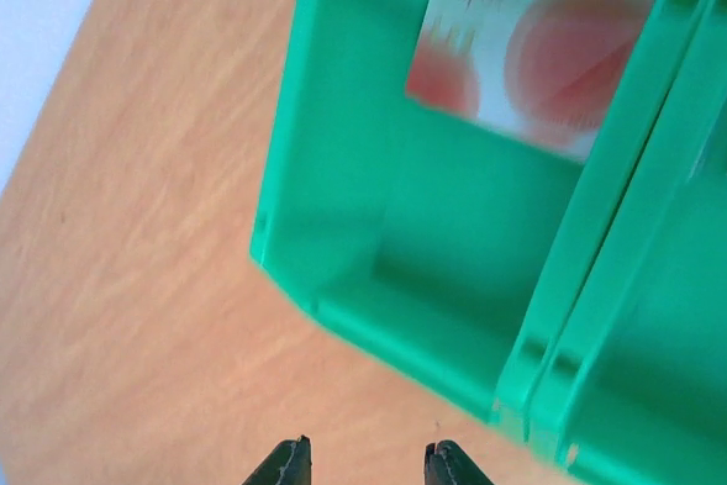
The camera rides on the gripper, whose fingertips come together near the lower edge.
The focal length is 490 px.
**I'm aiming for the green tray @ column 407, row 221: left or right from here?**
Right, I think.

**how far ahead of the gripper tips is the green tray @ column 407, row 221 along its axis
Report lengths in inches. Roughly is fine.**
I'd say 6 in.

